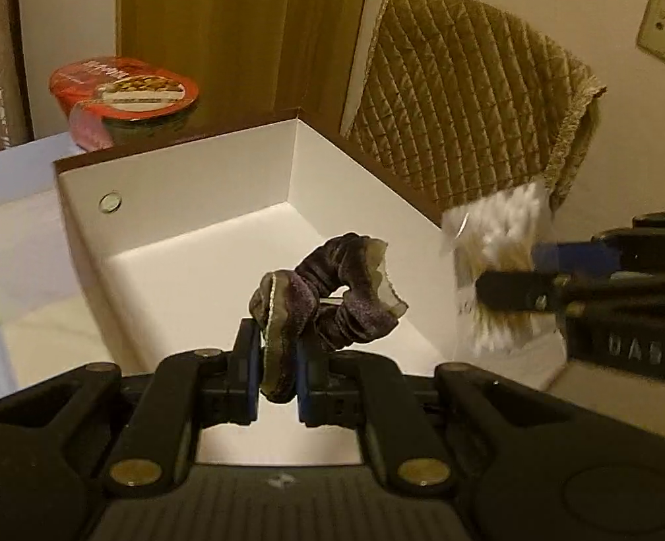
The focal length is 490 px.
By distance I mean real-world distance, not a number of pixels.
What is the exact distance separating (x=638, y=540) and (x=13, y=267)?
482mm

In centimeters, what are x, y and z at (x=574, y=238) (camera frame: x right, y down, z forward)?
(40.7, -4.4, 75.4)

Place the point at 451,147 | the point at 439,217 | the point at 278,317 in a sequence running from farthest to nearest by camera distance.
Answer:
the point at 451,147
the point at 439,217
the point at 278,317

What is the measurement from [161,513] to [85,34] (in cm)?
83.1

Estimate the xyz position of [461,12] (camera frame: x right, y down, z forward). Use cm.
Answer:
(21.4, -39.8, 68.3)

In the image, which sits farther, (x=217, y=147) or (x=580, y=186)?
(x=580, y=186)

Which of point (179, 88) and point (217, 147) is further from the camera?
point (179, 88)

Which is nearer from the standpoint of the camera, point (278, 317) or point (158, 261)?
point (278, 317)

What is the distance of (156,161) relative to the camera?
39.3cm

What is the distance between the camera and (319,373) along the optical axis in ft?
0.333

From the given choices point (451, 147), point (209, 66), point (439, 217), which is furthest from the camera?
point (451, 147)

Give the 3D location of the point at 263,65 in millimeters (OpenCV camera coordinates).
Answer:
(-115, -351, 786)

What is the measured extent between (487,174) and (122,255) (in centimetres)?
55.5

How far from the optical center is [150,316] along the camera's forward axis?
0.391m

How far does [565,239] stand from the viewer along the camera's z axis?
30.23 inches

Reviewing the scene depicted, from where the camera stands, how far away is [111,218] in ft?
1.316

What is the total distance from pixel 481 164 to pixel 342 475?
743 mm

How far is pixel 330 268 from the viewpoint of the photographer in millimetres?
160

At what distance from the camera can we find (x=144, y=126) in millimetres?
459

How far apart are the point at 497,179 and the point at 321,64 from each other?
16.07 inches

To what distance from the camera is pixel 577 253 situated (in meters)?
0.211

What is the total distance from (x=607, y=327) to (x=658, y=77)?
2.029ft

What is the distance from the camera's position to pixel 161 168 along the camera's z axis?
0.401 metres
